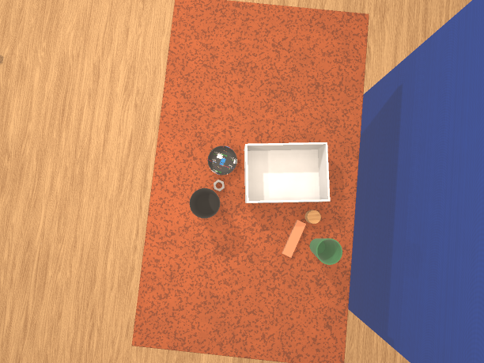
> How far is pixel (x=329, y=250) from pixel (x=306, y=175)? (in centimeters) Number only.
24.0
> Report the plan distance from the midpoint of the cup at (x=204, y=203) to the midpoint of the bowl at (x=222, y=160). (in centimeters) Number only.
14.3
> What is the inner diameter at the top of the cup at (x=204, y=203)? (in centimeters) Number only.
8.3
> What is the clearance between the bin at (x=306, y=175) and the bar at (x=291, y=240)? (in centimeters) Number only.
5.5
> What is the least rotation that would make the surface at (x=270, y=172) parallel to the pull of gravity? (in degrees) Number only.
90
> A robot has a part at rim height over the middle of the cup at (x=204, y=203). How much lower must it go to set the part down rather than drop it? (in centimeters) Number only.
10.9
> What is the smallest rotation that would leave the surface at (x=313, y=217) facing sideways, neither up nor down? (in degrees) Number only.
89
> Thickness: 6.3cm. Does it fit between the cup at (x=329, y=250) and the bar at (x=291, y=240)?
no
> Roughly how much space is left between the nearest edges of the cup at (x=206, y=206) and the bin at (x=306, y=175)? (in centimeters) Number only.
7.7
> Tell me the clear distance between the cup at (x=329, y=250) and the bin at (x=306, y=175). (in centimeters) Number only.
10.5
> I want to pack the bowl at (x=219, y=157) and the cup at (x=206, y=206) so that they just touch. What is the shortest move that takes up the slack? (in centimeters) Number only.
6.0
